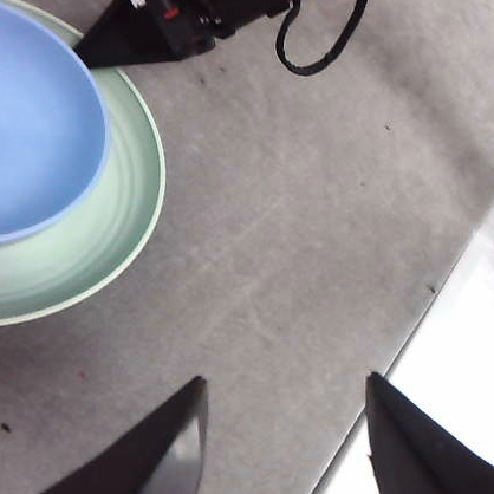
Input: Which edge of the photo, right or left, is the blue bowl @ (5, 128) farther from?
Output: Right
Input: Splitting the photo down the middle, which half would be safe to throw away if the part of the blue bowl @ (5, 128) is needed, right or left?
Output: Right
